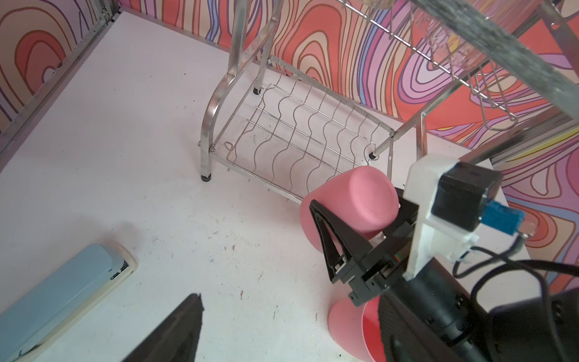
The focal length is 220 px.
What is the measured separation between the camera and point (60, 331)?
0.235 metres

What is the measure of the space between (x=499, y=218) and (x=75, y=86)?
0.551 m

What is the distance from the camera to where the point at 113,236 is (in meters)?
0.292

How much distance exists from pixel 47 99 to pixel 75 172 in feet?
0.494

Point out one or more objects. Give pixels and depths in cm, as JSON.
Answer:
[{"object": "light blue stapler", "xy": [44, 295], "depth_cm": 20.6}, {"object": "opaque pink cup", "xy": [351, 200], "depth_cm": 20.7}]

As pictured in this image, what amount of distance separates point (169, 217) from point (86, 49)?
0.361m

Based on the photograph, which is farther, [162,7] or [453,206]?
[162,7]

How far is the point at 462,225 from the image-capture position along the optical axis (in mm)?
139

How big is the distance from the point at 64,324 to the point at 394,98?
77.0 centimetres

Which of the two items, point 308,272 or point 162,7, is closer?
point 308,272

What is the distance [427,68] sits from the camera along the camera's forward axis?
55.7 centimetres

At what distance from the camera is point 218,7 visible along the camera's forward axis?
47.4 centimetres

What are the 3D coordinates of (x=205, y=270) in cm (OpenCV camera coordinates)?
(-12.2, 12.1, 31.4)

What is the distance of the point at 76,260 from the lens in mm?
221

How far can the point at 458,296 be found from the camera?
174 millimetres

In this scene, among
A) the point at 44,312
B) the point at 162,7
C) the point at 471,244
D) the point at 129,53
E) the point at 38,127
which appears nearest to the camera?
the point at 471,244

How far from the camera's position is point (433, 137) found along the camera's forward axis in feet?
2.235

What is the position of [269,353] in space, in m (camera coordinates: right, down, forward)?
(-0.028, 0.224, 0.300)
